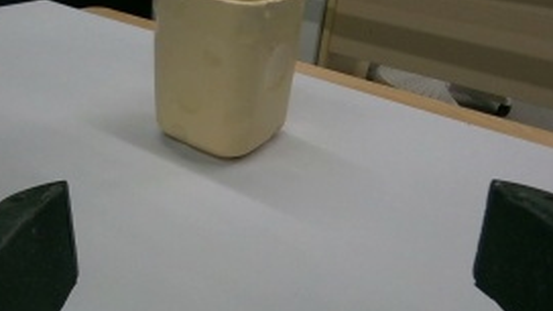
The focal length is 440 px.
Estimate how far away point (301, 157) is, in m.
0.327
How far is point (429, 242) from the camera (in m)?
0.254
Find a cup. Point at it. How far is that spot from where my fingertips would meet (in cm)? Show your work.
Where the fingertips would meet: pixel (271, 196), depth ≈ 11.2 cm
Cup: pixel (230, 15), depth ≈ 25.3 cm
Ahead = object depth - fingertip depth = 25.3 - 11.2 = 14.1 cm
Right of the fingertips ≈ -1.2 cm
Down from the fingertips ≈ -9.6 cm
Total distance = √(ahead² + right² + down²) = √(14.1² + (-1.2)² + (-9.6)²) = 17.1 cm
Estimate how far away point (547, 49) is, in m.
1.204
